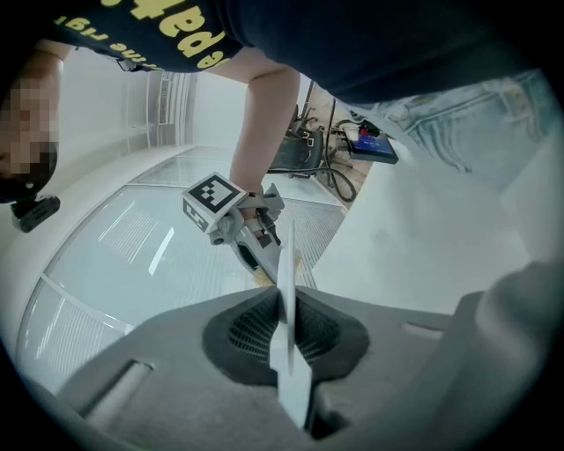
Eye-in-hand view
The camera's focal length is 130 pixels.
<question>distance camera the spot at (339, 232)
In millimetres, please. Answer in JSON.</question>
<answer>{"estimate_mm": 482}</answer>
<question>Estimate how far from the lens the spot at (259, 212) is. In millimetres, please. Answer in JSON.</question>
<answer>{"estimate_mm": 226}</answer>
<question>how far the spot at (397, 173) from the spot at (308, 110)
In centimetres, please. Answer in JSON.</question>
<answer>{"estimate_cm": 354.9}</answer>
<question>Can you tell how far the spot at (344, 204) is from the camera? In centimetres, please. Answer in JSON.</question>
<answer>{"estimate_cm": 179.3}</answer>
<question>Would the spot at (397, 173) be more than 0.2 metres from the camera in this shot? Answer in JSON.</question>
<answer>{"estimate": true}</answer>
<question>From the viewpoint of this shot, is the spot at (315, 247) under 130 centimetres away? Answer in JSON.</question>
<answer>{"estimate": true}</answer>
